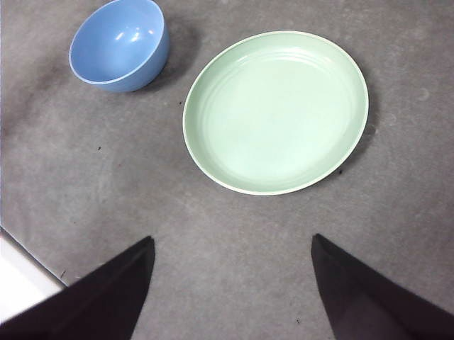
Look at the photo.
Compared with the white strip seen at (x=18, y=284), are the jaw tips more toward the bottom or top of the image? top
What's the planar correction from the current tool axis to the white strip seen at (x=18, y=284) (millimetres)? 256 mm to the left; 194 mm down
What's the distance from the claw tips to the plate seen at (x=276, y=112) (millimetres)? 264 mm
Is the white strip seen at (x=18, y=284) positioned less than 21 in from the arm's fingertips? yes
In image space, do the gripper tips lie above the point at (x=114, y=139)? no
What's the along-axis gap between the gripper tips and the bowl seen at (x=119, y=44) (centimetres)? 39.1 cm
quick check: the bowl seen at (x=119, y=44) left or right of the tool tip left
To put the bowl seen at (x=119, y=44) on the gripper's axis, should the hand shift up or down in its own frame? up
